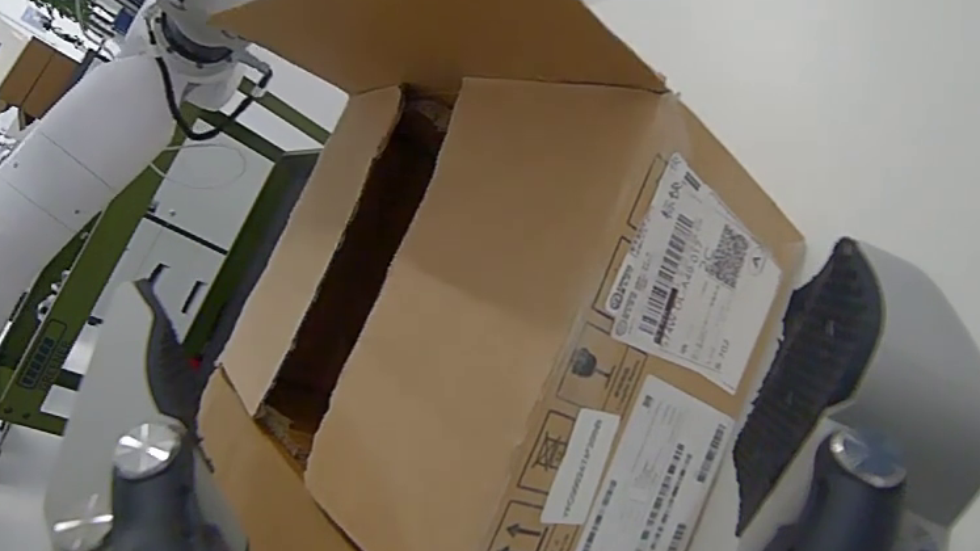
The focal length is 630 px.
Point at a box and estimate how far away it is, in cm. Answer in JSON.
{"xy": [491, 365], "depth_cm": 26.3}
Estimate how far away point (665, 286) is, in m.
0.27
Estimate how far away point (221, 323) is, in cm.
137.1
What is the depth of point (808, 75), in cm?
39.9
